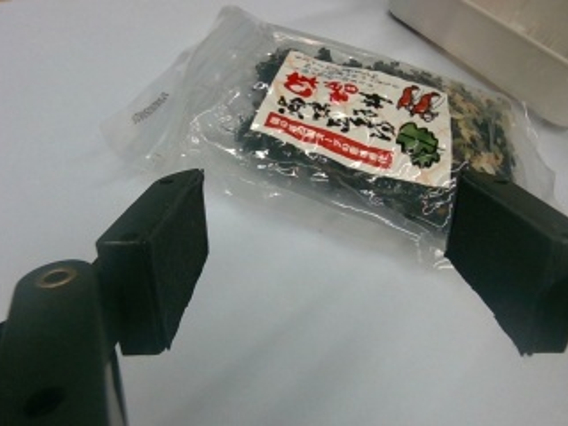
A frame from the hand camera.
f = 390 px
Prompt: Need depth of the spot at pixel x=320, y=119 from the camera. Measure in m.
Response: approximately 0.239 m

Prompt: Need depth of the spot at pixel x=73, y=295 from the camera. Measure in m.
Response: approximately 0.068 m

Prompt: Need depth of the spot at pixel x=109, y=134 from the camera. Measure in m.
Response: approximately 0.235 m

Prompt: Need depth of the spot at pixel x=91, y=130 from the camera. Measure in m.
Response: approximately 0.237 m

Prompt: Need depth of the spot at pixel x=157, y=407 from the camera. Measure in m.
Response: approximately 0.155 m

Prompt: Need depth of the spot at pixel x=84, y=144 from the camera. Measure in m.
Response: approximately 0.230 m

